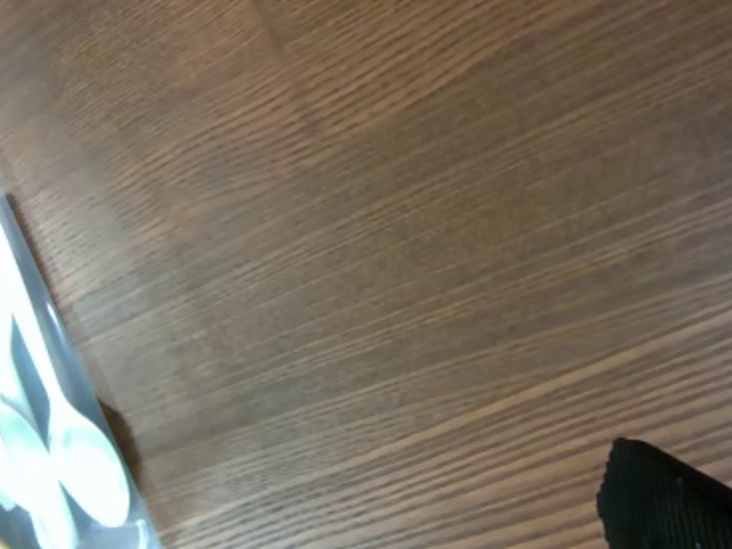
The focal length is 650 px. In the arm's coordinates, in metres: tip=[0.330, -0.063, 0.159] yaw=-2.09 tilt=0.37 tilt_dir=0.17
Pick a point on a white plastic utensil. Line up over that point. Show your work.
White plastic utensil: at (88, 470)
Spot straight below the gripper: (393, 259)
Offset right in the picture ≈ -0.143 m
Offset up in the picture ≈ -0.111 m
Picture right, in the arm's axes = (cos(yaw), sin(yaw)) = (cos(-2.09), sin(-2.09)) = (-0.496, -0.868)
Picture up, in the arm's axes = (-sin(yaw), cos(yaw)) = (0.868, -0.496)
Move = offset right * picture right + offset up * picture up = -0.143 * (-0.496, -0.868) + (-0.111) * (0.868, -0.496) = (-0.025, 0.179) m
New position = tip + move = (0.330, -0.063) + (-0.025, 0.179) = (0.305, 0.116) m
Distance to move = sqrt((-0.025)^2 + 0.179^2) = 0.181 m
Lined up already (within 0.02 m)? 0.181 >= 0.02, so no
